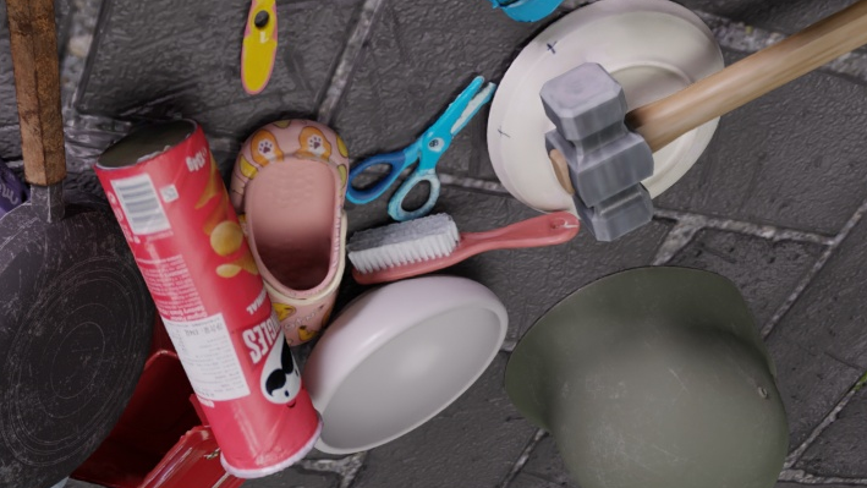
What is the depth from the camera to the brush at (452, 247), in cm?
80.7
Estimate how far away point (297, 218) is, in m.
0.732
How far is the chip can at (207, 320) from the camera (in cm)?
71.3
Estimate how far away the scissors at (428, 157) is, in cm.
78.3
